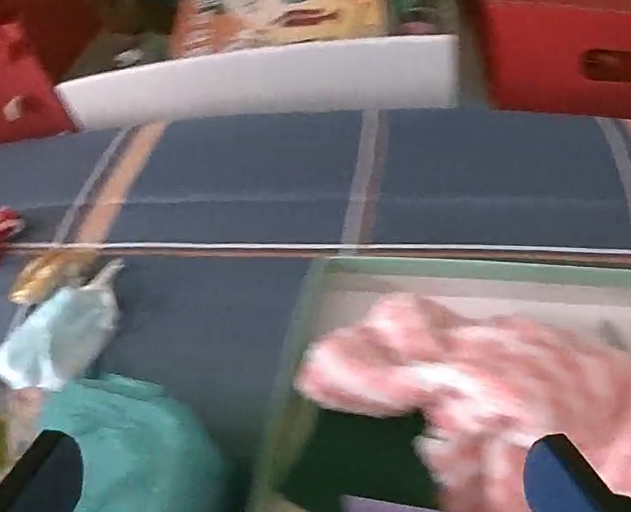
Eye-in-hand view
Question: The pink zigzag towel located at (488, 372) to point (445, 279), how far?
Answer: Best guess: 126 millimeters.

Question: Where along the depth axis is the pink zigzag towel located at (488, 372), counting from the camera?
Answer: The depth is 182 millimeters.

Question: Point (184, 230) from point (63, 190), distance?
Answer: About 153 millimeters apart.

